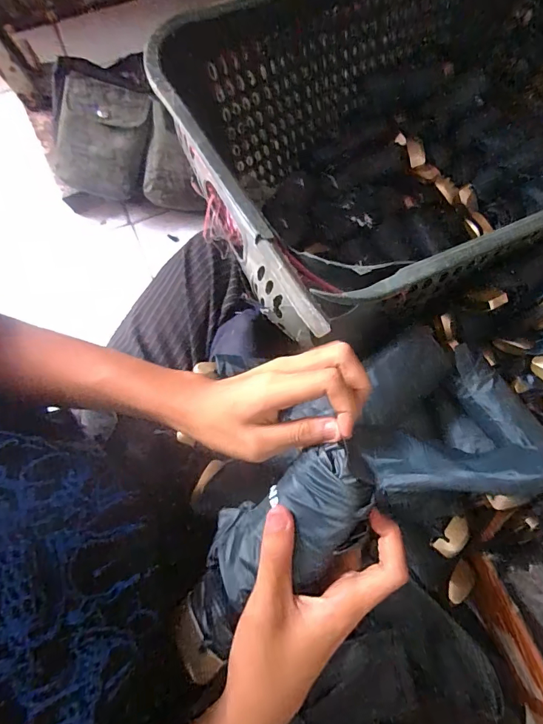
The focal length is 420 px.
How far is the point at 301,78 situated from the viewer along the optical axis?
1.796 feet

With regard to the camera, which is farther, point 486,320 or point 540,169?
point 540,169

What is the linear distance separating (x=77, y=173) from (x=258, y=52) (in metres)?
0.344

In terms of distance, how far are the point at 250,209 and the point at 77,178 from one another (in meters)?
0.465

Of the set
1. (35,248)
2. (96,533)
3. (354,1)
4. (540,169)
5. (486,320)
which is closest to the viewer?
(96,533)

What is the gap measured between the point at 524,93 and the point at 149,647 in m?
0.768

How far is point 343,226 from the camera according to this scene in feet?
2.057

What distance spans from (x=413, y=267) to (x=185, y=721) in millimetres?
347

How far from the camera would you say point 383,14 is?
506 millimetres

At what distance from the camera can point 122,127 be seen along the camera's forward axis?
2.152ft

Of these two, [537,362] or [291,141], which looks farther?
[291,141]

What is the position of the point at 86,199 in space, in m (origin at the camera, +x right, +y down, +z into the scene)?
(-0.299, -0.282, 0.756)

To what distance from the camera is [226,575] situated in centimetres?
29.5

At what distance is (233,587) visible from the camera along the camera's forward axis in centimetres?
28.7

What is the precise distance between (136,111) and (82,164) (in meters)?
0.115

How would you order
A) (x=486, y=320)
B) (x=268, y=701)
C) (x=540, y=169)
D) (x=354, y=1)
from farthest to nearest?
(x=540, y=169) > (x=354, y=1) > (x=486, y=320) > (x=268, y=701)

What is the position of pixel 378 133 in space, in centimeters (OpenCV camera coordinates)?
(17.4, -36.5, 62.0)

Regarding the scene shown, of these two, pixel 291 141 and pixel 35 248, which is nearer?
pixel 291 141

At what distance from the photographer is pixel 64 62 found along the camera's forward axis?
65.6 centimetres

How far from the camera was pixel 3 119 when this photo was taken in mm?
940

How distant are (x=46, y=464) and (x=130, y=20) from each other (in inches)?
37.12

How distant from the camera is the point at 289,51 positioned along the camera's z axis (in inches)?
20.20

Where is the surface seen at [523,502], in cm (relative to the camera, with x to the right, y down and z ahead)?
(24.7, 13.4, 38.6)
